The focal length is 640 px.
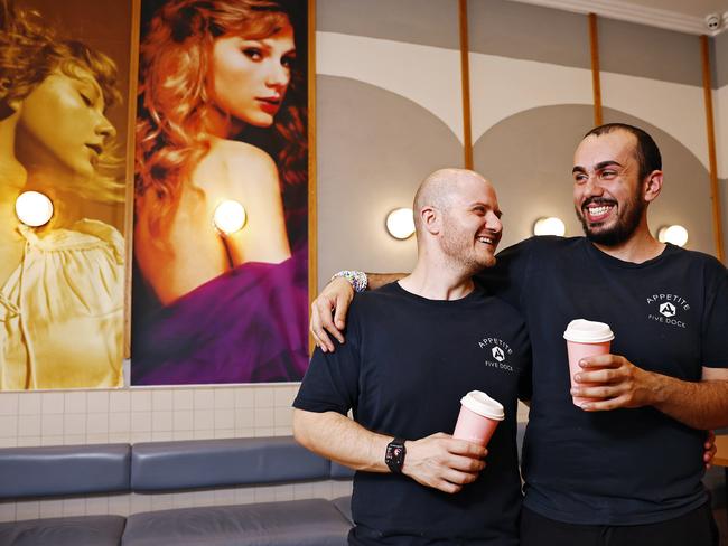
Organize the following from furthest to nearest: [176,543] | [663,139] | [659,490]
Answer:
[663,139] → [176,543] → [659,490]

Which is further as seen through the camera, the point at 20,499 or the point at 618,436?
the point at 20,499

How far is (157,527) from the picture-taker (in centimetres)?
326

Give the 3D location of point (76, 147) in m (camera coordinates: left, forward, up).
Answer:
(1.72, 3.80, 0.75)

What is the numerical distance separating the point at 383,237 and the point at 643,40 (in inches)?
114

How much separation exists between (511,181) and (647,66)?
1.72 meters

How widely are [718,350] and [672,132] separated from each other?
4.23 metres

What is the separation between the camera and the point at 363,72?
14.5ft

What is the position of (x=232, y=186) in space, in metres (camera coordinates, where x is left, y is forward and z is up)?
(0.84, 4.05, 0.55)

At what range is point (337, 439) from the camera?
4.88ft

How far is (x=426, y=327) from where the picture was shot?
161 centimetres

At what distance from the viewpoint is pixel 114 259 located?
3.80 m

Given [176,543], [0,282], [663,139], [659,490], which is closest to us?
[659,490]

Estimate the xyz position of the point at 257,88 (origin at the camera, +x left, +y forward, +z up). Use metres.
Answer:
(0.70, 4.17, 1.21)

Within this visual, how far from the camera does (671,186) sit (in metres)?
5.18

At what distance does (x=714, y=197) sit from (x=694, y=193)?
19 centimetres

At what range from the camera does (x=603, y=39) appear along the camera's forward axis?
16.8 ft

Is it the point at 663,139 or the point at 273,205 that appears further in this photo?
the point at 663,139

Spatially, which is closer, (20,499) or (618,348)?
(618,348)

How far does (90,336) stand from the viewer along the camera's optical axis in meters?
3.73

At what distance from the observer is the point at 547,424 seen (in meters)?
1.62

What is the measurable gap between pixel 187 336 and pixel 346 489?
1389 mm

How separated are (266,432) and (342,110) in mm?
2195
